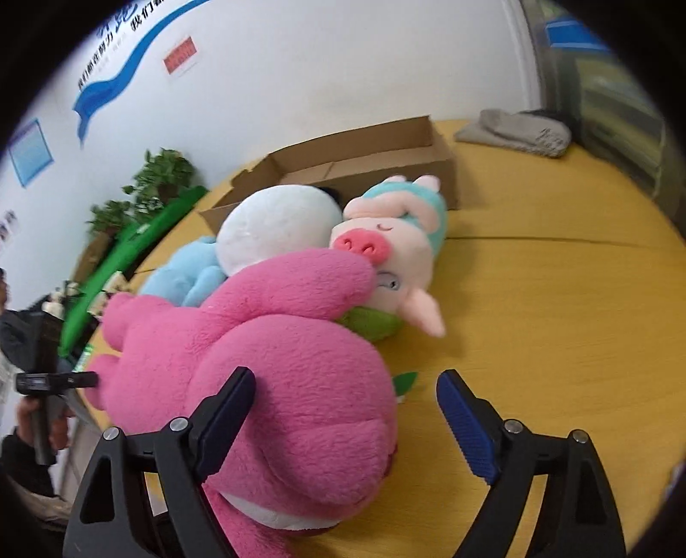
depth reading for the surface at (120, 247) (inches) = 43.5
camera-to-surface at (497, 266) distance (inches) = 10.3
the surface at (212, 308) distance from lens (inches) = 6.6
farther target (the surface at (200, 156), the surface at (366, 395)) = surface at (200, 156)
range to the surface at (269, 286) (inches) = 6.3
the surface at (366, 395) / the surface at (120, 247) distance (inches) = 66.2
Euclidean distance the surface at (497, 266) to the surface at (339, 389) (inches) = 9.8
measured depth of the surface at (339, 389) (inches) = 4.1
